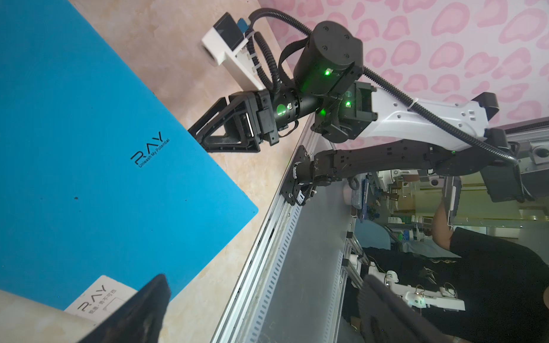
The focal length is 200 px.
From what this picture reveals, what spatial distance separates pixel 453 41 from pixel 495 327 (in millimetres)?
972

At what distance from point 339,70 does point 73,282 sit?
0.352 m

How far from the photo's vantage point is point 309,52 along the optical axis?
0.759ft

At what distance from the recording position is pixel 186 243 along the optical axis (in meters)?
0.222

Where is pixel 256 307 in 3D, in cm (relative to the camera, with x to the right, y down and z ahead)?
(-4.2, 29.9, 46.2)

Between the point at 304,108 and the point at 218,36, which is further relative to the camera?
the point at 304,108

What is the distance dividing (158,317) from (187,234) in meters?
0.146

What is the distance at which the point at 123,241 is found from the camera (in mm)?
196

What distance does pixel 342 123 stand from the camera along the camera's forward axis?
299mm

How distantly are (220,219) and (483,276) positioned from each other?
122.4 cm

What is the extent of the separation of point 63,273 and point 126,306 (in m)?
0.200

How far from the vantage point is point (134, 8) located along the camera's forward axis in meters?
0.320

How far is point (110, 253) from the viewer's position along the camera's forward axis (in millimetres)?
195

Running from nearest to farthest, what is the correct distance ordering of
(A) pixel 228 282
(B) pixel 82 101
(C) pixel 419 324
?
(C) pixel 419 324
(B) pixel 82 101
(A) pixel 228 282

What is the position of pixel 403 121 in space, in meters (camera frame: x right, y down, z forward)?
(0.187, -0.068, 0.299)

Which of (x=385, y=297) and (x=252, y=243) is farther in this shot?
(x=252, y=243)

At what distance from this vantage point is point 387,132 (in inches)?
12.25

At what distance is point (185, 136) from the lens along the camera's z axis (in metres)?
0.195

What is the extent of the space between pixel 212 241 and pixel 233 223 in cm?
3.2

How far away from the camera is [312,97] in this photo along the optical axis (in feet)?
0.930

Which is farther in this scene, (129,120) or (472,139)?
(472,139)

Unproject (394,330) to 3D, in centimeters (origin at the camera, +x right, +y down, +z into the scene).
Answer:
(4.4, 5.4, 7.4)

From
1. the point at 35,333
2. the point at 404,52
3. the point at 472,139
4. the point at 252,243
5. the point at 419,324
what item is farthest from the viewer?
the point at 404,52
